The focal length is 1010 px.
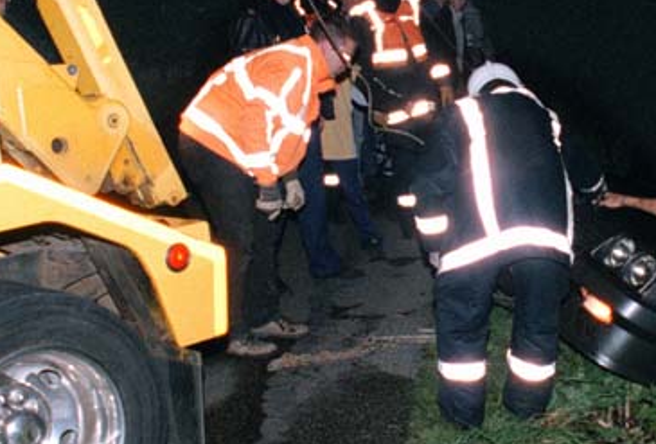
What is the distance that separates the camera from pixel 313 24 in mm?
7250

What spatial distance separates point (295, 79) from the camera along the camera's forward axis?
5653mm

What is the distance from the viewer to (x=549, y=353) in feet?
15.3

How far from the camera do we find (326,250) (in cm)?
748

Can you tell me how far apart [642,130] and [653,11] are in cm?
409

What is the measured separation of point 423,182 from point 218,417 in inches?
66.4

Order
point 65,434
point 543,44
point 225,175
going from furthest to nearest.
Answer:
point 543,44 > point 225,175 > point 65,434

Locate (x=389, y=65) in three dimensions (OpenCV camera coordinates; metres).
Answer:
(0.50, -1.26, 8.15)

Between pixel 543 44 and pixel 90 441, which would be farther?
pixel 543 44

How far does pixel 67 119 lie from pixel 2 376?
171cm

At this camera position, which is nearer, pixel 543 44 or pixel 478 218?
pixel 478 218

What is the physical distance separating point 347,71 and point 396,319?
166 cm

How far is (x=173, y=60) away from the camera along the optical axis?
1874 cm

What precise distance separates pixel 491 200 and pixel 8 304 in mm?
2017

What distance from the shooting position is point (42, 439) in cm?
399

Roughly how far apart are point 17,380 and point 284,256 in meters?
4.26

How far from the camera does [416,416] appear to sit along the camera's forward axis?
5113mm

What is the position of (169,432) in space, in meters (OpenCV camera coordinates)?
(-0.65, 0.88, 4.40)

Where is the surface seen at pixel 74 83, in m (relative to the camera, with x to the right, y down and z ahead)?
(-1.28, -0.72, 5.44)

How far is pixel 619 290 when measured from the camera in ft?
15.6

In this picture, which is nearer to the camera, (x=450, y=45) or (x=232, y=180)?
(x=232, y=180)

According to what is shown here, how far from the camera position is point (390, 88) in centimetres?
817

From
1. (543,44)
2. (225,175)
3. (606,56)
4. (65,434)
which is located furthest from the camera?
(543,44)
